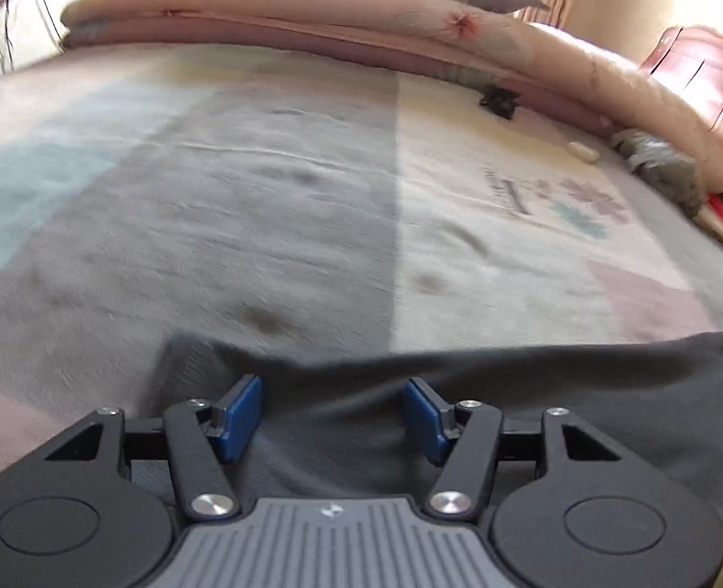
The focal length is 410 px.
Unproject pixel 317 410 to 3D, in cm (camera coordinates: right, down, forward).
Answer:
(-1.7, 4.6, 15.5)

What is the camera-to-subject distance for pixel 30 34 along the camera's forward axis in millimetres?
932

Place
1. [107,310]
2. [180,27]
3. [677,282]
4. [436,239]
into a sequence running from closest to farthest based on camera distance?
[107,310]
[436,239]
[677,282]
[180,27]

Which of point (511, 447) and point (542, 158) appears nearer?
point (511, 447)

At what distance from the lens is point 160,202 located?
0.817 ft

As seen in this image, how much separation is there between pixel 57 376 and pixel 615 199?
621 mm

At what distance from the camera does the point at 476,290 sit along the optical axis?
242 millimetres

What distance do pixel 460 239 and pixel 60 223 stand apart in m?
0.28

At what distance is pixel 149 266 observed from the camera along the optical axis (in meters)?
0.20

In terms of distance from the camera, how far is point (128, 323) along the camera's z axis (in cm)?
17.2

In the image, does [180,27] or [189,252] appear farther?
[180,27]

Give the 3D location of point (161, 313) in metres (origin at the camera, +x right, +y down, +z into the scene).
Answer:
(-0.098, 0.010, 0.182)

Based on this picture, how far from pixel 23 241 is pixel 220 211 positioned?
0.457 ft

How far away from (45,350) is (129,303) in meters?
0.05

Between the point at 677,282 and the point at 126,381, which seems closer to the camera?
the point at 126,381

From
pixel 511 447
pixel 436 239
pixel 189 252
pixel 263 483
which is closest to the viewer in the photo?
pixel 511 447

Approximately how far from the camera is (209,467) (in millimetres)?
71

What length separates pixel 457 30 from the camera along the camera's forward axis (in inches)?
27.28

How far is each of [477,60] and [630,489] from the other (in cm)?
89.5

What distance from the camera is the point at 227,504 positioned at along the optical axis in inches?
2.43

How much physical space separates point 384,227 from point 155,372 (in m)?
0.17

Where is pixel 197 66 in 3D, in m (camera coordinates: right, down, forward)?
(-0.270, -0.385, 0.565)

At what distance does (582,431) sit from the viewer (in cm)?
8.5
